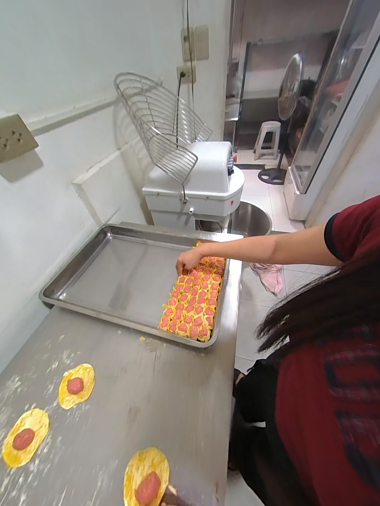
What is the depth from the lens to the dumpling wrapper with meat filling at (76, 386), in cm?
42.7
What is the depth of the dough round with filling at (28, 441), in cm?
37.2
